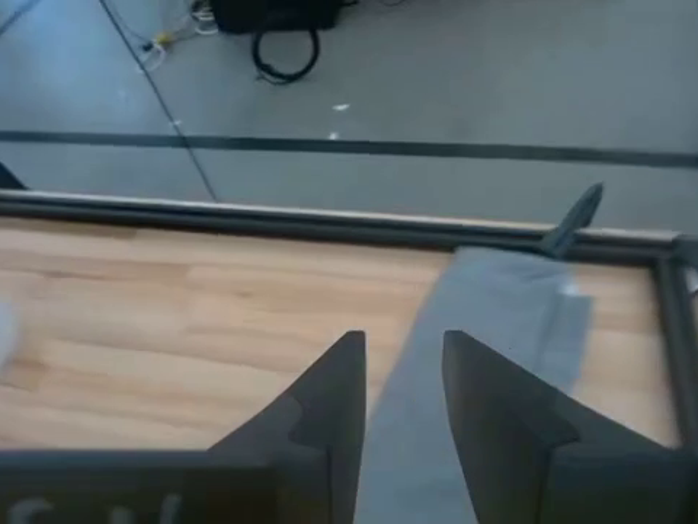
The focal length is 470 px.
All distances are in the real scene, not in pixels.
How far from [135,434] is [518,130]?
1.671 m

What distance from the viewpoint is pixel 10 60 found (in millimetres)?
2680

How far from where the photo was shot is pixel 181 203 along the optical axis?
0.512 metres

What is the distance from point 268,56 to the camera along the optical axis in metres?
2.283

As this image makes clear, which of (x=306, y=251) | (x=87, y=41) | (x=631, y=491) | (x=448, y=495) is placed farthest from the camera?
(x=87, y=41)

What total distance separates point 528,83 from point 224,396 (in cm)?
186.9

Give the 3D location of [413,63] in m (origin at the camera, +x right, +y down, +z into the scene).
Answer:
(0.285, -0.867, 2.054)

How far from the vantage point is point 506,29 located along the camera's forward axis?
209.2 cm

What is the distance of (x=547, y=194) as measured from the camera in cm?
152.3

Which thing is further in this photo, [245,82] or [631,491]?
[245,82]

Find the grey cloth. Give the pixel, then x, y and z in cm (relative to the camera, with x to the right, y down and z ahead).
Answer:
(487, 328), at (11.2, 5.3, 37.6)

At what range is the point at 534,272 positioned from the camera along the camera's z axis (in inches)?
15.34

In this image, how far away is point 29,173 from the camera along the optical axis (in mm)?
2065

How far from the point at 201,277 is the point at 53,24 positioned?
3.241 m

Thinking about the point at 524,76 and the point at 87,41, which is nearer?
the point at 524,76

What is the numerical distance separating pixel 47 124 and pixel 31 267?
216.9 cm

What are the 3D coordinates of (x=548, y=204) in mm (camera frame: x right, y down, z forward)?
(646, -185, 1498)

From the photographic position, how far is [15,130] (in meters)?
2.275
